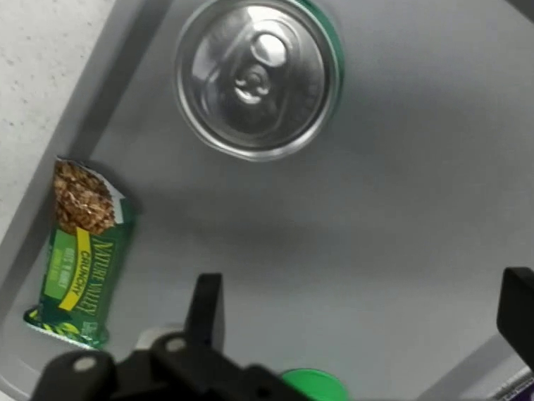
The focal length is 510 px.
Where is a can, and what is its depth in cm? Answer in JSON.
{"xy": [258, 72], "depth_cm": 16.3}
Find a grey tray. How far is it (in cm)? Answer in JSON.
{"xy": [509, 151], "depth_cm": 26.9}
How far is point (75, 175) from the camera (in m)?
0.286
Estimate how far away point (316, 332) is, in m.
0.339
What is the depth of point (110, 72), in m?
0.263
